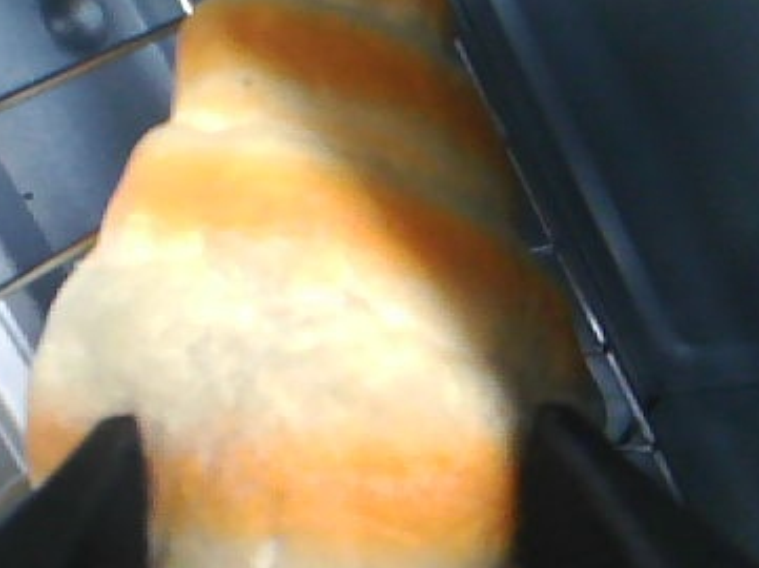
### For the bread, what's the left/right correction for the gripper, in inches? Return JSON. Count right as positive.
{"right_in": -0.2}

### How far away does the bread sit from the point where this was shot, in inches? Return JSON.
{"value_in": 4.6}

